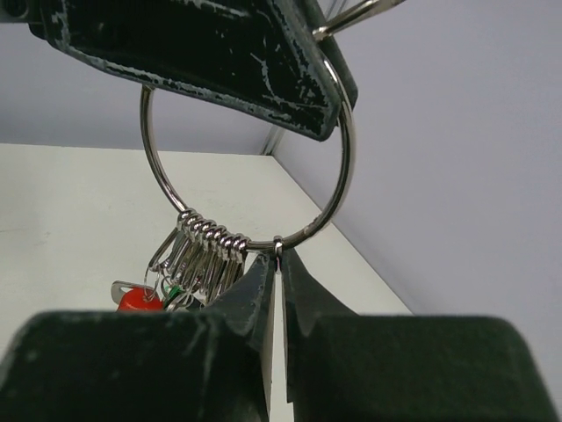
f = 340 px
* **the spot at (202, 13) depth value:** 8.8 cm
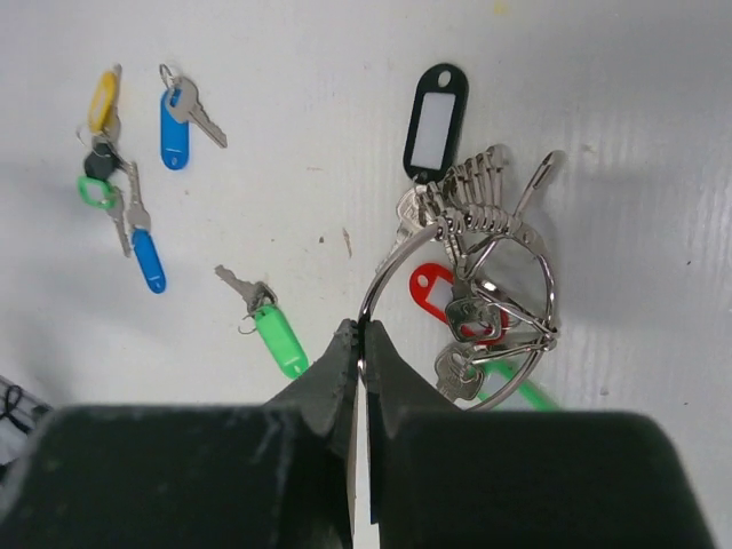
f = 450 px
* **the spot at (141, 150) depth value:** 30.1 cm
